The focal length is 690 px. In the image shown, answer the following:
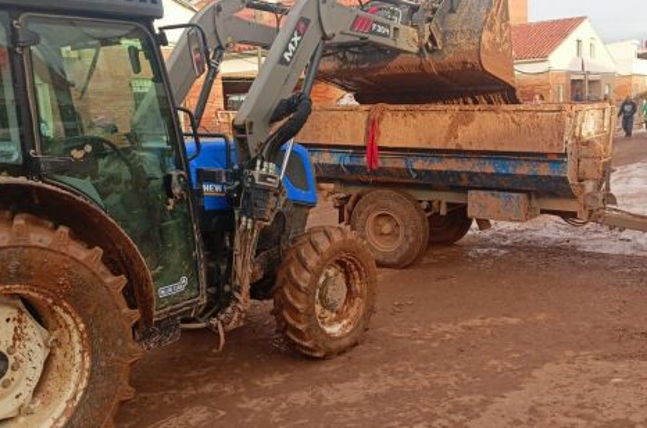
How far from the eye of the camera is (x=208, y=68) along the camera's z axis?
4765 millimetres

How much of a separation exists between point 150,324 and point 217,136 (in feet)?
4.87

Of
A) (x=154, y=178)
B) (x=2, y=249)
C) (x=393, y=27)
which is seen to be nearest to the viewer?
(x=2, y=249)

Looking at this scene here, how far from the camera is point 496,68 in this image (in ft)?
20.8

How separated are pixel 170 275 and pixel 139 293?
37 cm

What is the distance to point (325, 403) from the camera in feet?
13.0

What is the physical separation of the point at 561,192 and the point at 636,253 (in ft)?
6.31

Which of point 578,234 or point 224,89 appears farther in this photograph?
point 224,89

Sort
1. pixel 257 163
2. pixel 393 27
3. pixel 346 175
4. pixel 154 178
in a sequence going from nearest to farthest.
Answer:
pixel 154 178, pixel 257 163, pixel 393 27, pixel 346 175

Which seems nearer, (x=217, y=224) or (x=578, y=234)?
(x=217, y=224)

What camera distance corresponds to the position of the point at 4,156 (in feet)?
9.98

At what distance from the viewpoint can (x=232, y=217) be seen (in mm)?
4321

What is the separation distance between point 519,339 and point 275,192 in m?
2.10

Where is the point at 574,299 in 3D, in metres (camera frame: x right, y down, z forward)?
(2.12, 0.72, 5.77)

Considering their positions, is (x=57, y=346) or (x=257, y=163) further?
(x=257, y=163)

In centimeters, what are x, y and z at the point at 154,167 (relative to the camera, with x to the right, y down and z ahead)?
(-88, -24, 361)

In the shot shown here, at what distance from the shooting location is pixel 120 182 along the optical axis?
11.3ft

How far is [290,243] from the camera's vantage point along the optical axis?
4.67 metres

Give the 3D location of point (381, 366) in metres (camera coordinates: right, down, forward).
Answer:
(0.38, 0.99, 4.48)

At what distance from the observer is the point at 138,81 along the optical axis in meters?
3.51

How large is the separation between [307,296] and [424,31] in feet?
9.94

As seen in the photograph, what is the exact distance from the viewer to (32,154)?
3.08 metres

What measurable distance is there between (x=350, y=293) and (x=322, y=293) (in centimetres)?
30
